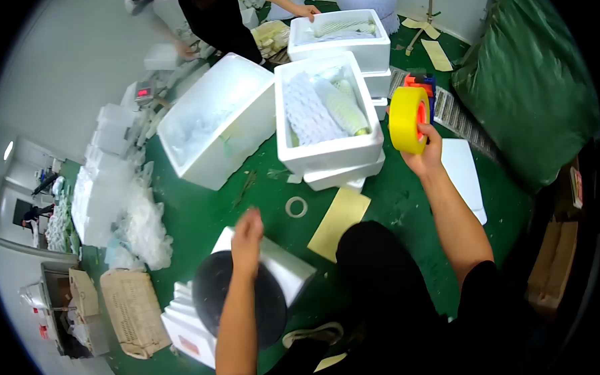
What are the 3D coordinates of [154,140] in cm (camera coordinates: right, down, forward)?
(-119.8, -39.3, 136.2)

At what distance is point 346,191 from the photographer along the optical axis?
33.18 inches

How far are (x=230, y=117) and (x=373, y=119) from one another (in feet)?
1.977

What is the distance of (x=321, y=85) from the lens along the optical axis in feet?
1.792

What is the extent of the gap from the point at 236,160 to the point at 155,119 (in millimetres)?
1052

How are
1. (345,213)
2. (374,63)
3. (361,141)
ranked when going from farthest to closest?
(345,213)
(374,63)
(361,141)

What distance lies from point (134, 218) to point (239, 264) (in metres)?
1.201

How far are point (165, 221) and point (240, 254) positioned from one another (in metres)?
1.015

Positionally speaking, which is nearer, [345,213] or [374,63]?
[374,63]

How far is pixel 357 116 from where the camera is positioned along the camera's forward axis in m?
0.484

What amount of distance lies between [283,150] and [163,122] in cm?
86.4

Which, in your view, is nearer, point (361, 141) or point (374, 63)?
point (361, 141)

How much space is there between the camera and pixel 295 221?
2.928 feet

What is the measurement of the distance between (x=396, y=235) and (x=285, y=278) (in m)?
0.510

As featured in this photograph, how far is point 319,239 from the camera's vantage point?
0.854m

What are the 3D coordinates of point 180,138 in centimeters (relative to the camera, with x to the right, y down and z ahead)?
(-66.0, -27.2, 97.5)

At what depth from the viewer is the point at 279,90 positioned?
21.88 inches

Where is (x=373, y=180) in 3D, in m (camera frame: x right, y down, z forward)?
(0.321, -0.028, 0.863)

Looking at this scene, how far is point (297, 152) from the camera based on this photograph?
0.492 m

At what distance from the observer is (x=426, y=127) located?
1.065ft

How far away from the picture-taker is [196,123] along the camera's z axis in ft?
3.350

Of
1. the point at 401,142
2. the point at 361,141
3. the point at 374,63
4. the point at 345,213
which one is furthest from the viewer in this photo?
the point at 345,213
